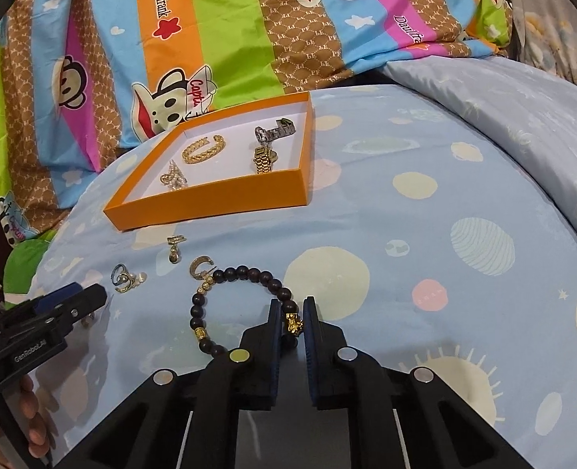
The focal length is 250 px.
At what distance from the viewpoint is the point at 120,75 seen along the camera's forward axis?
0.394 metres

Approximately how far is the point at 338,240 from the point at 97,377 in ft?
0.652

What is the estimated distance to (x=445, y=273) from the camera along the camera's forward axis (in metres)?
0.118

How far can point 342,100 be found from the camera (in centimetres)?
32.8

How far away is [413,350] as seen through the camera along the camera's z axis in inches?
3.81

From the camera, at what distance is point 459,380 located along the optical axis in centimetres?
7.9

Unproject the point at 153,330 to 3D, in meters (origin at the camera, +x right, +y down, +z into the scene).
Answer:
(-0.089, 0.062, 0.137)

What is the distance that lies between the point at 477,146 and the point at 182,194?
28.5 centimetres

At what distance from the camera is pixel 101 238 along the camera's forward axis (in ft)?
0.760

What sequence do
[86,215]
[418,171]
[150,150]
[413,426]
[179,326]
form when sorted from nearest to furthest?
[413,426], [179,326], [418,171], [86,215], [150,150]

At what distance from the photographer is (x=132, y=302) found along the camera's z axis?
0.157 metres

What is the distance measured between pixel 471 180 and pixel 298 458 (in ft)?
0.729

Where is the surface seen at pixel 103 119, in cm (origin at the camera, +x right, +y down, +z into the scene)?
(-49.1, -31.5, 47.4)

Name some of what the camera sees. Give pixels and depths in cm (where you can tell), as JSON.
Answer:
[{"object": "bead bracelet", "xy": [243, 276]}, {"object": "blue cloth", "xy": [431, 258], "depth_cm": 12.7}]

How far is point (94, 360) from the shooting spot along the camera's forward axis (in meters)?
0.127

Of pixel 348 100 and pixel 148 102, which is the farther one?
pixel 148 102

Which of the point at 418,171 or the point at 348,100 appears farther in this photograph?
the point at 348,100

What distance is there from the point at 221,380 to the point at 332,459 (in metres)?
0.066
